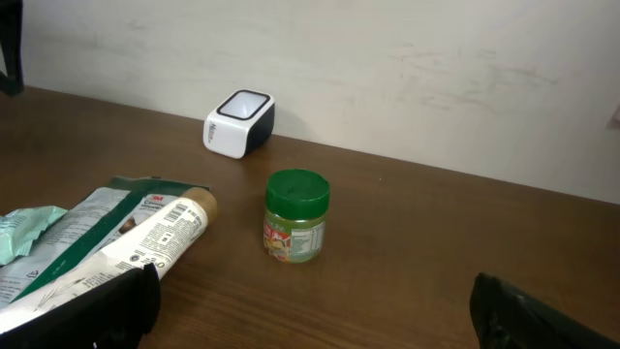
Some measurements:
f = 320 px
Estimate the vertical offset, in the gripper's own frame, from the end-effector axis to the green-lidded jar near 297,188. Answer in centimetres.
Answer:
Shift 7.5 cm down.
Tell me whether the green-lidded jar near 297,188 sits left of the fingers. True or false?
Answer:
true
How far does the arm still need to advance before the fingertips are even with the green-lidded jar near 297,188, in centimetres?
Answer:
About 21.1 cm, forward only.
